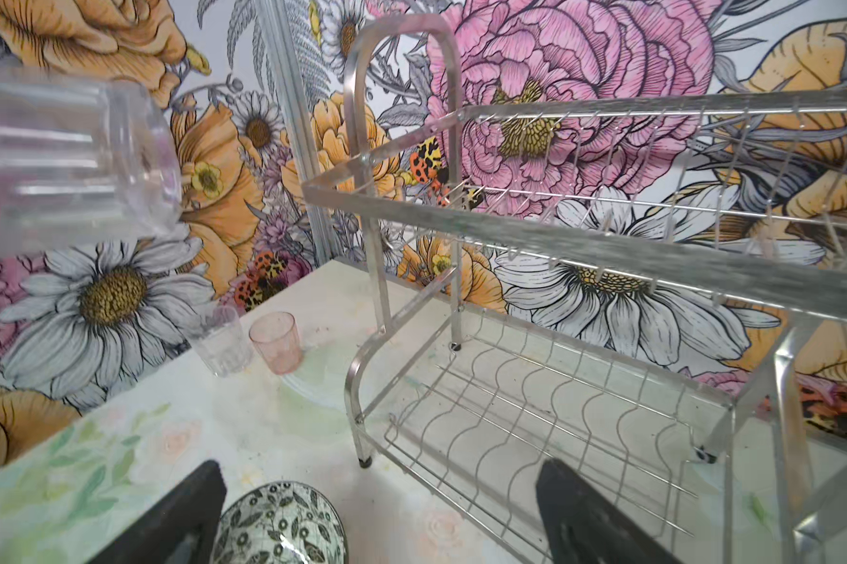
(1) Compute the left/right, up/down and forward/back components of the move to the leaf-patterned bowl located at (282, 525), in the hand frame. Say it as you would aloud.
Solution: left nine centimetres, down twenty-two centimetres and forward twelve centimetres
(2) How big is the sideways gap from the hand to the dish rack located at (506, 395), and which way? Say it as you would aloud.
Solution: right eighteen centimetres
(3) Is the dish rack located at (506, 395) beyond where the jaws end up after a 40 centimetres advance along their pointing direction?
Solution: no
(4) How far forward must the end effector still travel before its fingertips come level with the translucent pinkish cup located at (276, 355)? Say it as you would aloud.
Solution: thirty-five centimetres
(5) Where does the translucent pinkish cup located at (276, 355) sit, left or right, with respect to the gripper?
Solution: left
